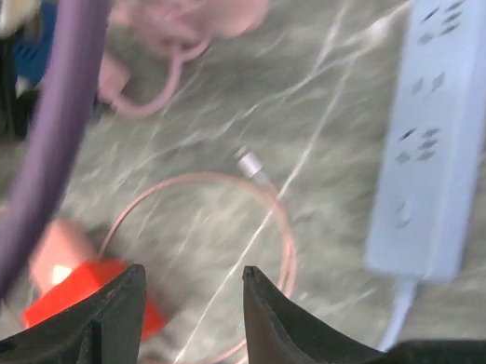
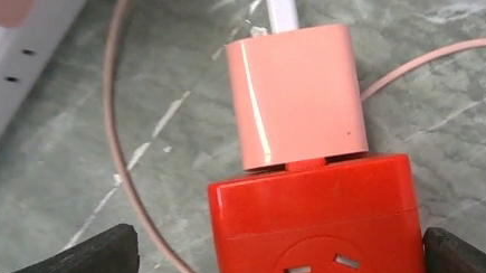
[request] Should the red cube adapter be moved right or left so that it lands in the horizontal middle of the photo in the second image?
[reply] left
